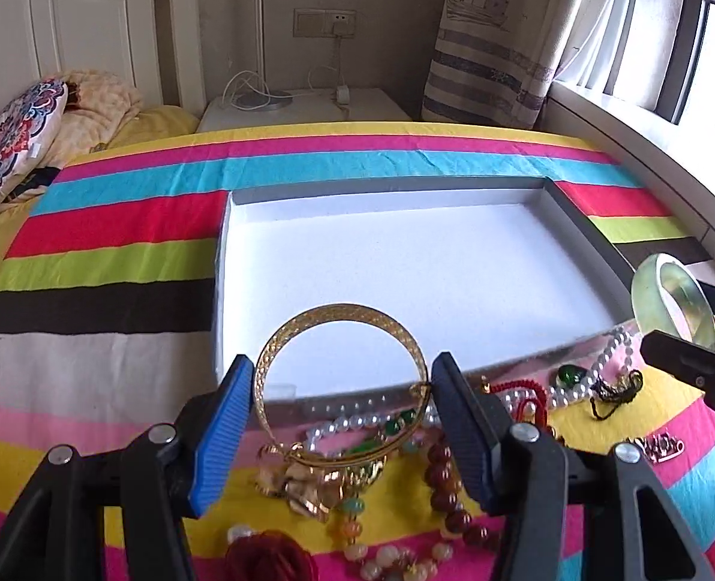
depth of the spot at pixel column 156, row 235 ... 265mm.
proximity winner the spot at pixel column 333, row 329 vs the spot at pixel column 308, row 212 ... The spot at pixel column 333, row 329.
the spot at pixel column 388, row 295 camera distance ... 237mm.
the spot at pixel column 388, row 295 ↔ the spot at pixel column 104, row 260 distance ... 220mm.
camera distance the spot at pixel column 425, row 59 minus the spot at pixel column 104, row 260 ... 720mm.
